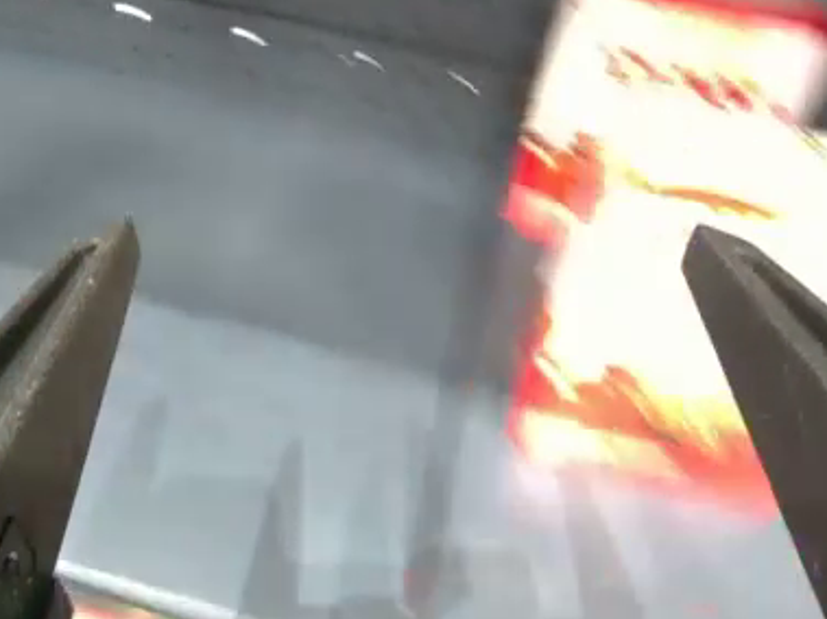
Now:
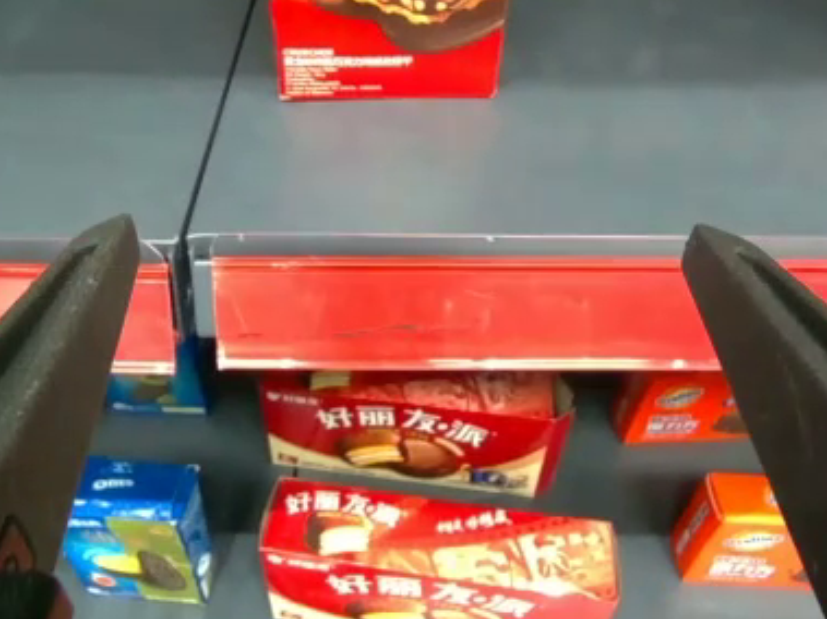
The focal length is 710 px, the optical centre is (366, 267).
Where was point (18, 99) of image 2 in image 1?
[231, 364]
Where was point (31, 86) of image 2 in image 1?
[244, 345]
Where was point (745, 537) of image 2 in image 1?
out of view
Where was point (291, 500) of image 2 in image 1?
out of view
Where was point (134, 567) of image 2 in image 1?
out of view
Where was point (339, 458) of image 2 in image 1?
out of view
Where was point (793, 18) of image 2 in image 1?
out of view
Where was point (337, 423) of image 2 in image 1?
hidden
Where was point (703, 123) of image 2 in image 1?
out of view
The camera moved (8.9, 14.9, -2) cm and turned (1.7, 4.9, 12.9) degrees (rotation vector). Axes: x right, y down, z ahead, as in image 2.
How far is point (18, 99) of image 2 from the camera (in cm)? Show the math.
Match in image 1: (231, 364)
Lens distortion: small
With the camera's turn undone = (231, 364) rotated by (-1.7, -4.9, -12.9) degrees = (195, 423)
Parallax in y = 423 - 99 = 324 px
Pixels from centre = 423 - 267 = 156 px
Depth = (focal length * move down - pixels from centre * move ahead) / parallax = (710 * 14.9 - 156 * (-2)) / 324 = (10579 - (-312)) / 324 = 10891 / 324 = 33.6 cm
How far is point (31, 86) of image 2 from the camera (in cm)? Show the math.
Match in image 1: (244, 345)
Lens distortion: small
With the camera's turn undone = (244, 345) rotated by (-1.7, -4.9, -12.9) degrees = (204, 401)
Parallax in y = 401 - 86 = 315 px
Pixels from centre = 401 - 267 = 134 px
Depth = (focal length * move down - pixels from centre * move ahead) / parallax = (710 * 14.9 - 134 * (-2)) / 315 = (10579 - (-268)) / 315 = 10847 / 315 = 34.4 cm
